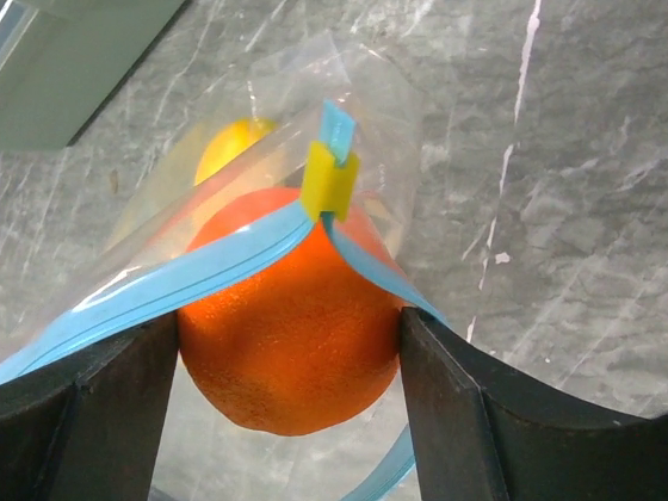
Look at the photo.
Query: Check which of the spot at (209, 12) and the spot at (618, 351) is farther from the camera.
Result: The spot at (209, 12) is the farther one.
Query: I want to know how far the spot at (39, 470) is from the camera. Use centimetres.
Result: 7.0 cm or so.
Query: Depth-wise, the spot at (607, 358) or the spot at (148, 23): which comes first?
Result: the spot at (607, 358)
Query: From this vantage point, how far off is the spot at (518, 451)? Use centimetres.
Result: That's 6.5 cm.
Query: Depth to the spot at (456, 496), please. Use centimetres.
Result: Looks like 9.3 cm.
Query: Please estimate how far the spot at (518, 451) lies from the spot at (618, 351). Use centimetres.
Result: Around 24.1 cm.
